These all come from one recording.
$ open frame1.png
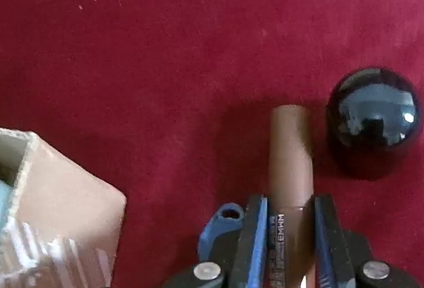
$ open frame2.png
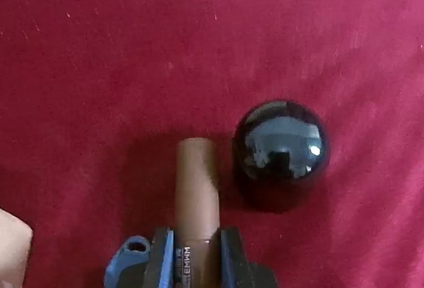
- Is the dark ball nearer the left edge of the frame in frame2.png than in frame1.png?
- Yes
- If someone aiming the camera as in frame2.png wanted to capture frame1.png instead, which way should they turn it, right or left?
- Left
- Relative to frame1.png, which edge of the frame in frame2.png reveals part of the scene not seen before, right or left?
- Right
